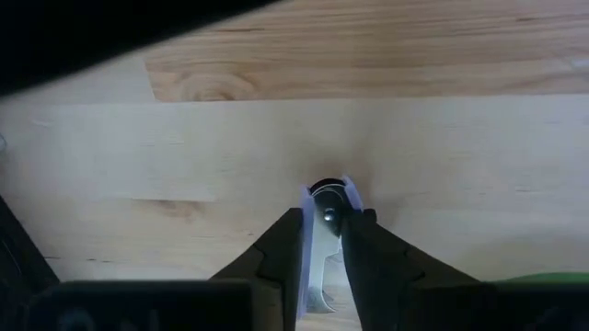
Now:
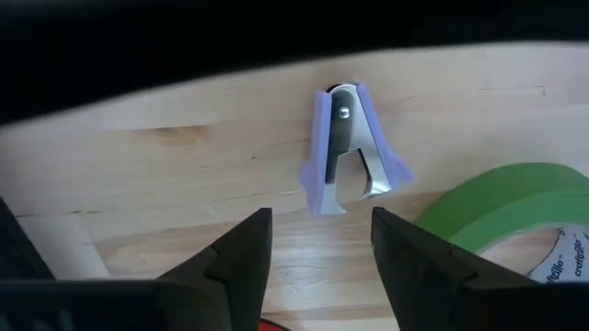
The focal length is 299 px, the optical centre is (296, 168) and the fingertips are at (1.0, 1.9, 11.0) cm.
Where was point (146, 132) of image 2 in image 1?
[146, 203]
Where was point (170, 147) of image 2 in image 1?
[169, 217]
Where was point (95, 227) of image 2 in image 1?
[109, 274]
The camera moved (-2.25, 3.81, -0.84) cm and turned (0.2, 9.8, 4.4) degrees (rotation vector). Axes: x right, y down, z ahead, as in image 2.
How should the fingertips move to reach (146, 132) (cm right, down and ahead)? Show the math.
Same point in image 1: (146, 203)
Lens distortion: small
Corrected for the turn = (146, 203) rotated by (-0.2, -9.8, -4.4) degrees = (79, 223)
Disparity in y = 223 - 132 = 91 px
Pixels from centre = 223 - 168 = 55 px
Depth = (focal length · move down - pixels from centre · move ahead) / disparity = (299 · 3.81 - 55 · (-0.84)) / 91 = (1139.19 - (-46.2)) / 91 = 1185.39 / 91 = 13.0 cm
Right of the camera = (x - centre x) · depth / focal length = (146 - 296) · 13.0 / 299 = -6.5 cm
Down from the camera = (y - centre y) · depth / focal length = (132 - 168) · 13.0 / 299 = -1.6 cm
Offset = (right, down, depth) - fingertips = (-6.5, -1.6, 13.0) - (1.0, 1.9, 11.0) = (-7.5, -3.5, 2.0) cm
If I closed now, would that point be between the fingertips? no
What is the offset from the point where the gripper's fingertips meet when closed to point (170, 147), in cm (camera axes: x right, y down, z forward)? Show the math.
Same point in image 1: (169, 217)
Lens distortion: small
Corrected for the turn = (169, 217) rotated by (-0.2, -9.8, -4.4) degrees = (108, 235)
Disparity in y = 235 - 147 = 88 px
Pixels from centre = 235 - 168 = 67 px
Depth = (focal length · move down - pixels from centre · move ahead) / disparity = (299 · 3.81 - 67 · (-0.84)) / 88 = (1139.19 - (-56.28)) / 88 = 1195.47 / 88 = 13.6 cm
Right of the camera = (x - centre x) · depth / focal length = (170 - 296) · 13.6 / 299 = -5.7 cm
Down from the camera = (y - centre y) · depth / focal length = (147 - 168) · 13.6 / 299 = -1.0 cm
Offset = (right, down, depth) - fingertips = (-5.7, -1.0, 13.6) - (1.0, 1.9, 11.0) = (-6.7, -2.9, 2.6) cm
If I closed now, would that point be between the fingertips? no
